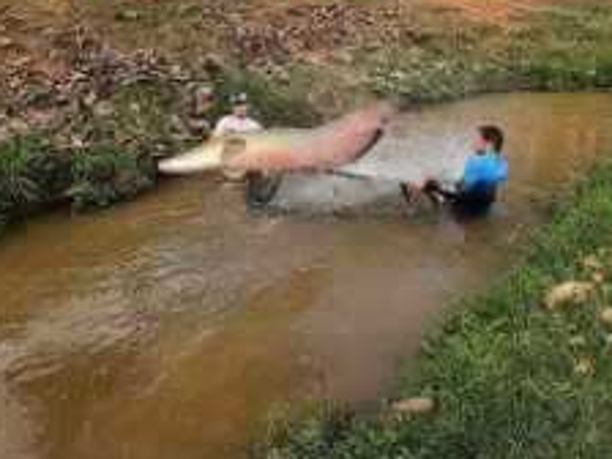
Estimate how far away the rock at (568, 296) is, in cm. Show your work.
Edge pixels: (544, 298), (594, 286)
True size: about 31.2 cm
Apparent size = sqrt((594 - 544)^2 + (298 - 286)^2) = 51 px
Focal length: about 900 px
Depth = focal length * true size / apparent size = 900 * 31.2 / 51 = 550.6 cm
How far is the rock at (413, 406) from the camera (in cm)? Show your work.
Edge pixels: (391, 408), (435, 403)
True size: about 22.8 cm
Apparent size = sqrt((435 - 391)^2 + (408 - 403)^2) = 44 px
Depth = focal length * true size / apparent size = 900 * 22.8 / 44 = 466.4 cm
